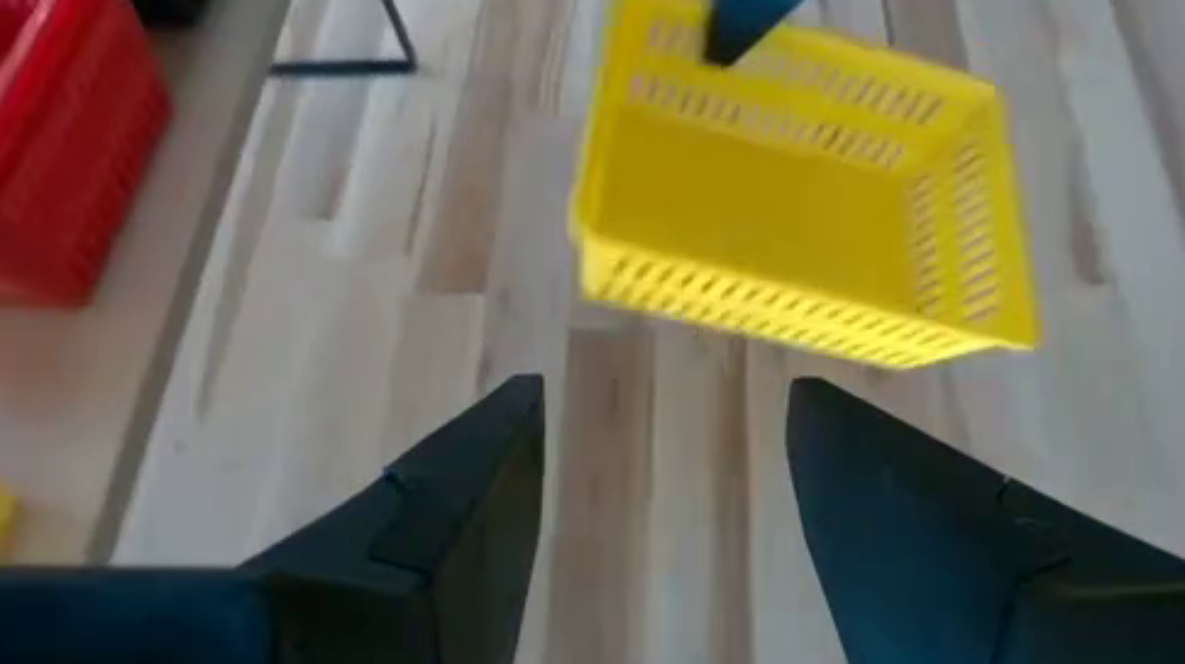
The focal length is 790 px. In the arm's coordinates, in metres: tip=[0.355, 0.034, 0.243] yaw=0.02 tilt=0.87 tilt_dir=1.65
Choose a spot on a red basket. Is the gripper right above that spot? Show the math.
Red basket: at (20, 47)
Where the gripper would land: (683, 624)
Offset right in the image ≈ -0.173 m
Offset up in the image ≈ 0.122 m
Image right, in the arm's axes = (cos(yaw), sin(yaw)) = (cos(0.02), sin(0.02)) = (1.000, 0.020)
Image up, in the arm's axes = (-sin(yaw), cos(yaw)) = (-0.020, 1.000)
Move = offset right × image right + offset up × image up = -0.173 × (1.000, 0.020) + 0.122 × (-0.020, 1.000) = (-0.175, 0.119) m
Target = tip + move = (0.355, 0.034) + (-0.175, 0.119) = (0.180, 0.153) m
Length of the move = √((-0.175)² + 0.119²) = 0.212 m
Lined up (within 0.02 m)? 0.212 ≥ 0.02, so no
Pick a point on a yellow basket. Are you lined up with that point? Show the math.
Yellow basket: at (795, 208)
Where the gripper would land: (683, 624)
Offset right in the image ≈ 0.050 m
Offset up in the image ≈ 0.135 m
Image right, in the arm's axes = (cos(yaw), sin(yaw)) = (cos(0.02), sin(0.02)) = (1.000, 0.020)
Image up, in the arm's axes = (-sin(yaw), cos(yaw)) = (-0.020, 1.000)
Move = offset right × image right + offset up × image up = 0.050 × (1.000, 0.020) + 0.135 × (-0.020, 1.000) = (0.047, 0.136) m
Target = tip + move = (0.355, 0.034) + (0.047, 0.136) = (0.402, 0.170) m
Length of the move = √(0.047² + 0.136²) = 0.144 m
Lined up (within 0.02 m)? 0.144 ≥ 0.02, so no
